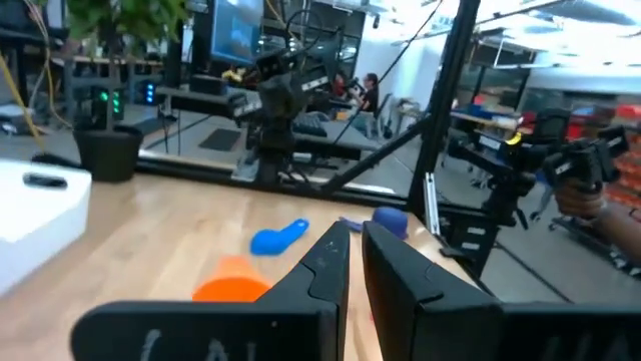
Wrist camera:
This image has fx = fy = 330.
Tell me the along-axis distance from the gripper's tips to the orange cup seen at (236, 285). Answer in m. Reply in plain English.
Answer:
Measured along the approach axis, the fingertips are short of the orange cup seen at (236, 285) by 0.173 m.
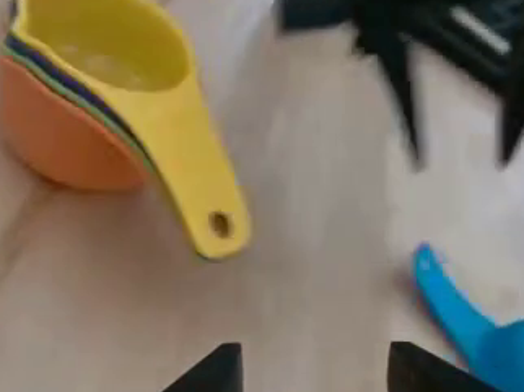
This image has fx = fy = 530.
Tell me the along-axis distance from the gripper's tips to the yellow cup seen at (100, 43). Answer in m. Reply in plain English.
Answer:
Measured along the approach axis, the fingertips are short of the yellow cup seen at (100, 43) by 0.161 m.
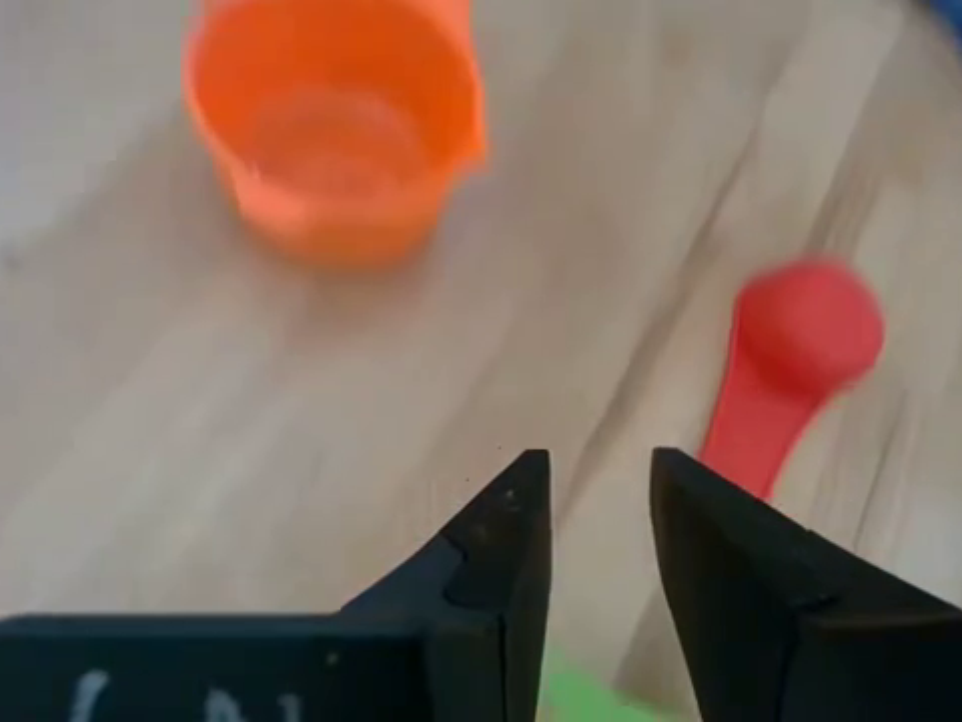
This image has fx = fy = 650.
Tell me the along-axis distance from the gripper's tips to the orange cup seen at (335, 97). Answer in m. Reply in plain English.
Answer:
Measured along the approach axis, the fingertips are short of the orange cup seen at (335, 97) by 0.152 m.
